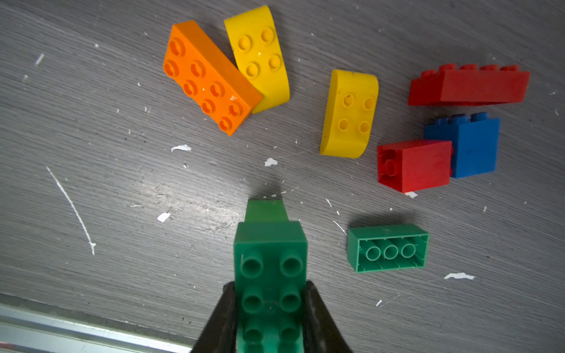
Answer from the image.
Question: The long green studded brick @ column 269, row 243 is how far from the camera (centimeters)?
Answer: 8.2 cm.

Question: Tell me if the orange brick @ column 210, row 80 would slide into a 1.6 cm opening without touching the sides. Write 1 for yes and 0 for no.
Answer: 0

